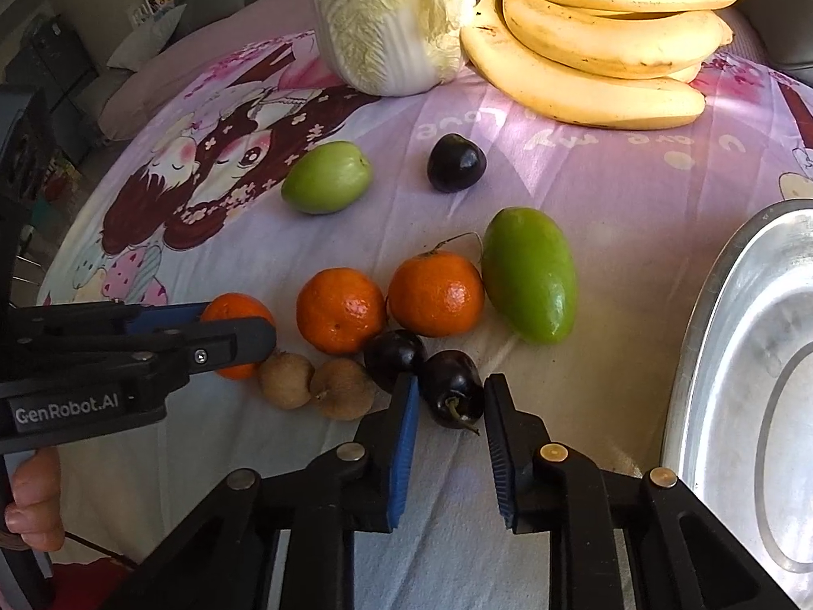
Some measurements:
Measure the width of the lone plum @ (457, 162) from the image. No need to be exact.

3 cm

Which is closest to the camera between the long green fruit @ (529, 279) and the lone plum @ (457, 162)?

the long green fruit

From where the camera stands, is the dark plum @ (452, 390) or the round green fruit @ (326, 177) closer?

the dark plum

